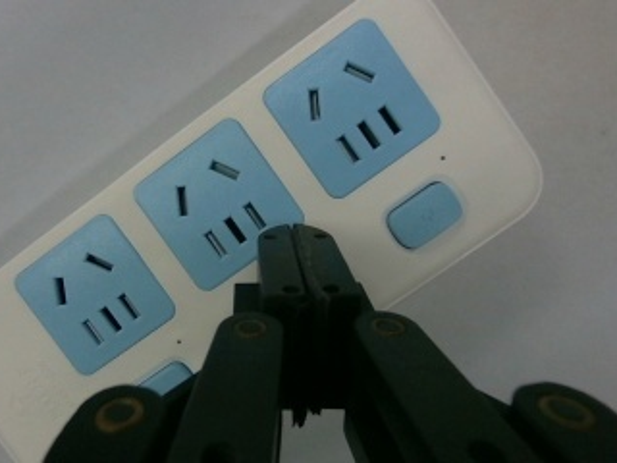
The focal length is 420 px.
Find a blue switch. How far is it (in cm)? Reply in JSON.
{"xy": [427, 215], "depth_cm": 10.7}
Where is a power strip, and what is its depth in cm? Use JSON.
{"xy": [365, 143], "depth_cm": 10.7}
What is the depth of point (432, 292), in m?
0.14
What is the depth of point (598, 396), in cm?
13.9
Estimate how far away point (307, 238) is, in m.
0.10
